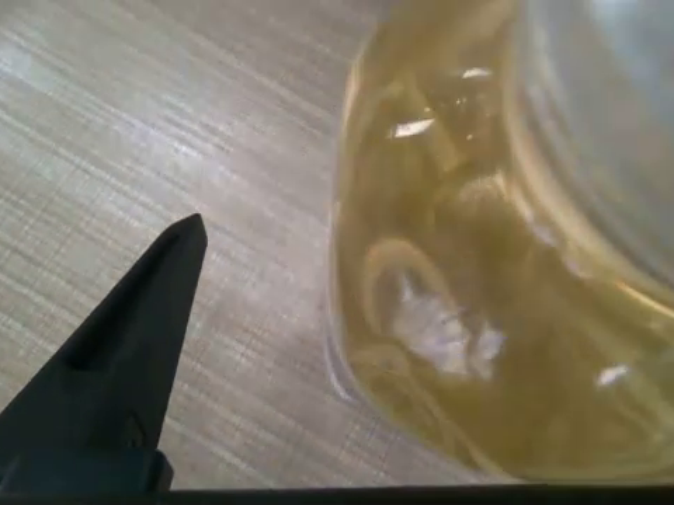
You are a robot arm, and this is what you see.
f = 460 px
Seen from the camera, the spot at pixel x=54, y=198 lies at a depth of 19.3cm.
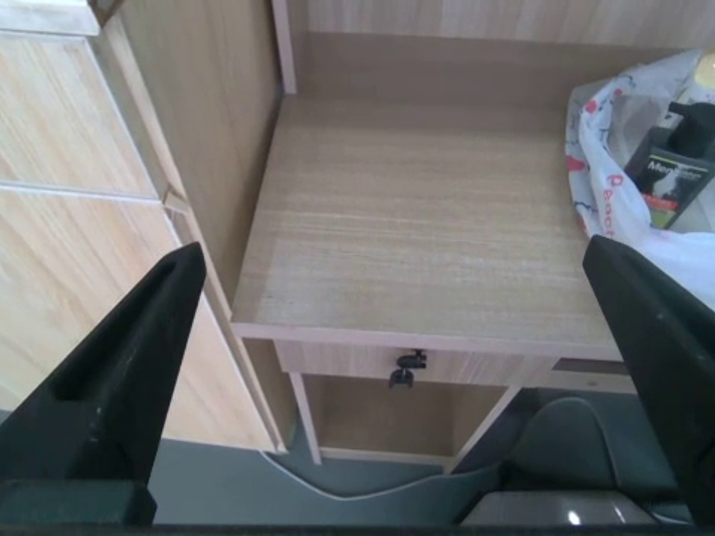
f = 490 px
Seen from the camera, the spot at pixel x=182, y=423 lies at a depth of 91.9cm.
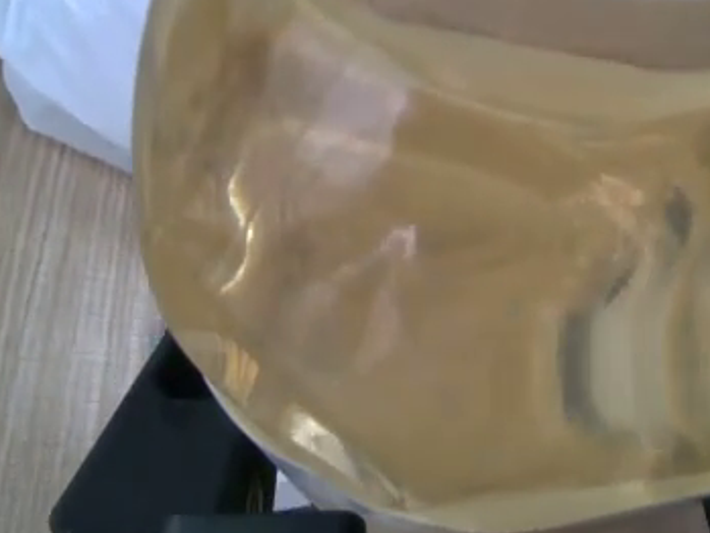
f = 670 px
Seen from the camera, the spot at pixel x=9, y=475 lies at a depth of 22.1cm.
